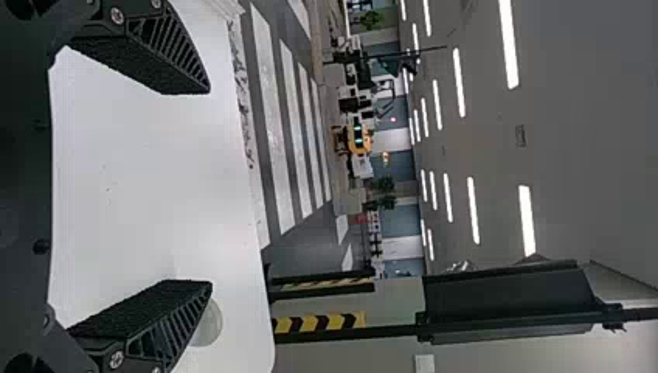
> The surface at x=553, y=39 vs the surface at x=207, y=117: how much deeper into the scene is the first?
approx. 2.44 metres
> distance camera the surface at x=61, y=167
approx. 0.30 metres
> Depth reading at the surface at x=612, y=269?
approx. 2.56 metres
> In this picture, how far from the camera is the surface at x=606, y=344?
approx. 2.11 metres
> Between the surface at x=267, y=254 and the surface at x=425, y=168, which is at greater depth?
the surface at x=425, y=168
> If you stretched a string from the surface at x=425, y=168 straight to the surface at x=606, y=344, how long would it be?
approx. 7.62 metres
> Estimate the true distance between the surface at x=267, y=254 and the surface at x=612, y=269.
approx. 2.71 metres
